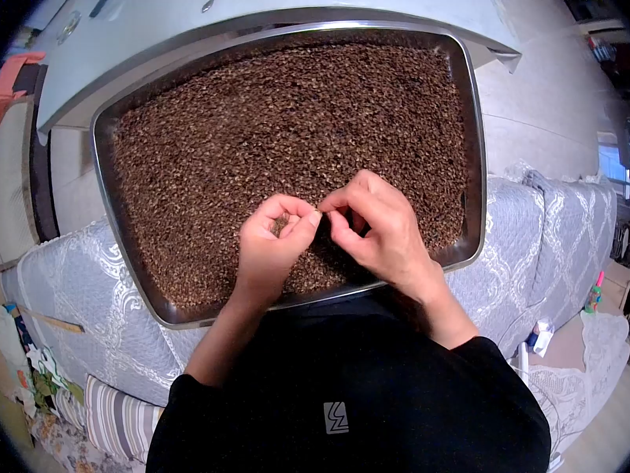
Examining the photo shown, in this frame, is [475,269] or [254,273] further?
[475,269]

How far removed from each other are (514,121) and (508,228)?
2.573 feet

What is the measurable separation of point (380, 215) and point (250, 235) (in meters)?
0.130

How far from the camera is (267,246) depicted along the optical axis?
0.235 metres

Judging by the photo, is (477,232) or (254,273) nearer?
(254,273)

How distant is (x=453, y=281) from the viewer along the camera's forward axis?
49.1cm

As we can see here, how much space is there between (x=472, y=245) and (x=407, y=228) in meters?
0.232

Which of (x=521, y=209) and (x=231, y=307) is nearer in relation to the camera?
(x=231, y=307)

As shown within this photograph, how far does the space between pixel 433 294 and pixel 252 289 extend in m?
0.193

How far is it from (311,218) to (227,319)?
14.7cm

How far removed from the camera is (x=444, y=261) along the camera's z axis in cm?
39.2

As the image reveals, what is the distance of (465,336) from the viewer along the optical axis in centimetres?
28.3

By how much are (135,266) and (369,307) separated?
39.9 cm

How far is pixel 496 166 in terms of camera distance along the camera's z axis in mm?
801

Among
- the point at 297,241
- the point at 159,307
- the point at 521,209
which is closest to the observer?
the point at 297,241

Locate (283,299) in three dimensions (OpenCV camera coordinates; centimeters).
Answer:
(-4.9, 9.7, 36.5)

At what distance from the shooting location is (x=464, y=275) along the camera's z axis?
1.586 feet

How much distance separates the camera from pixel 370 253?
231 millimetres

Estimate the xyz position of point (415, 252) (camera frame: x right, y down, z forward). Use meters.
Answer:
(0.098, 0.015, 0.222)

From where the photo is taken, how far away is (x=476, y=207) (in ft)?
1.102

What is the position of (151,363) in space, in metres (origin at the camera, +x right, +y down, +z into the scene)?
(-0.442, 0.335, 0.473)

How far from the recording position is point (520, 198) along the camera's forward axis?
452 mm

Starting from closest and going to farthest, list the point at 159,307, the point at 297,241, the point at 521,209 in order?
the point at 297,241, the point at 159,307, the point at 521,209
